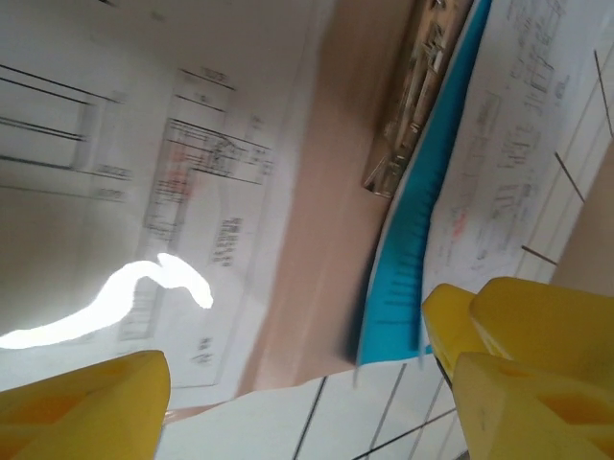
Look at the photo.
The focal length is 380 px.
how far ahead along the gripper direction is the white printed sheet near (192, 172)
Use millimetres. Around 48 millimetres
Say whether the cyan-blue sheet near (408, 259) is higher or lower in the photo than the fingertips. Higher
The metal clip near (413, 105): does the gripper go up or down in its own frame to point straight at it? Up
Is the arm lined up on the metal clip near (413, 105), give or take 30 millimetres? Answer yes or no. No
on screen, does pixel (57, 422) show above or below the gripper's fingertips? Below
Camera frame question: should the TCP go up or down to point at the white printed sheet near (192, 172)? Up
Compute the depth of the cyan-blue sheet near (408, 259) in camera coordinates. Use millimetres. Around 230 millimetres
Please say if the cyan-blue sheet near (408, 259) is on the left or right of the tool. Right
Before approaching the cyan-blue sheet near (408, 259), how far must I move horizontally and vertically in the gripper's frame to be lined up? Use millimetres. Right 60 millimetres; down 44 millimetres
